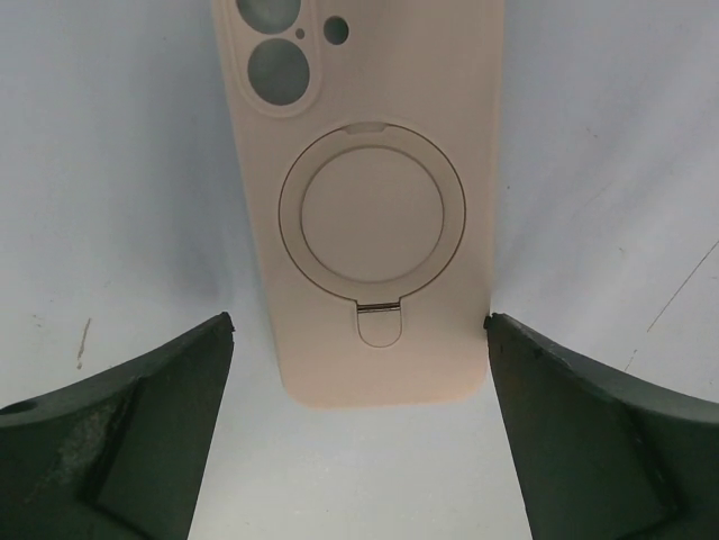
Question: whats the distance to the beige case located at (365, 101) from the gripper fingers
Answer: 2.8 in

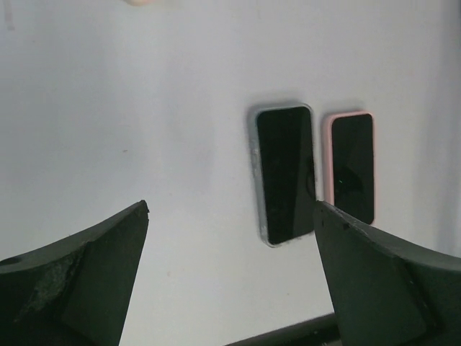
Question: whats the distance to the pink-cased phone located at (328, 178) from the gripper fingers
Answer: 8.4 in

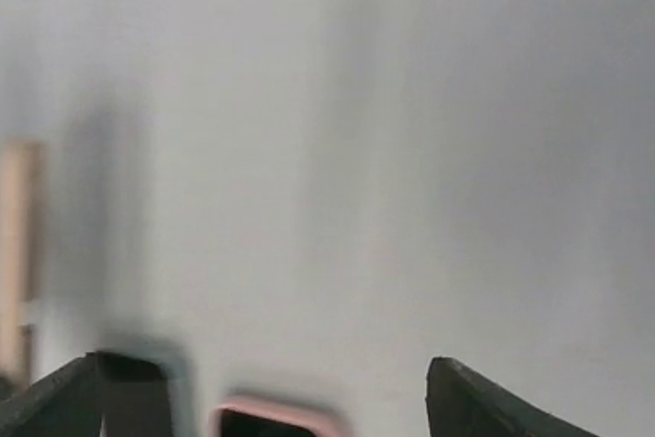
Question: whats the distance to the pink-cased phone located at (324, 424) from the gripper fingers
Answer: 5.8 in

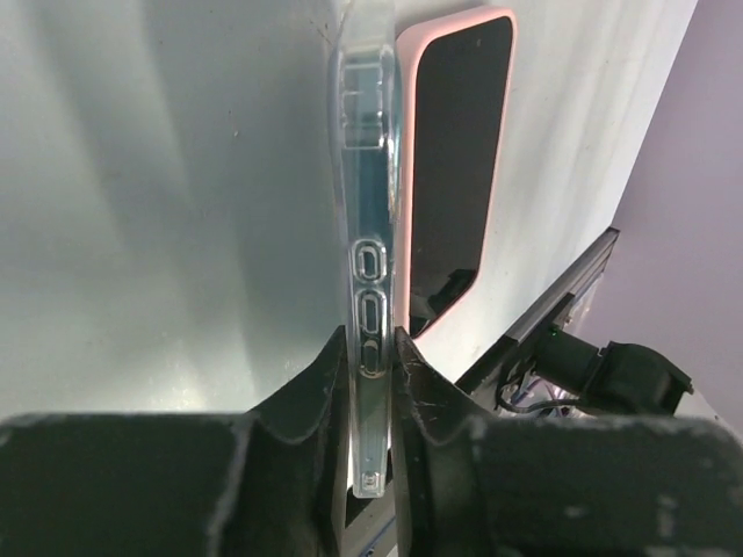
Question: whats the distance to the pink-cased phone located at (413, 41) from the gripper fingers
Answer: 3.9 in

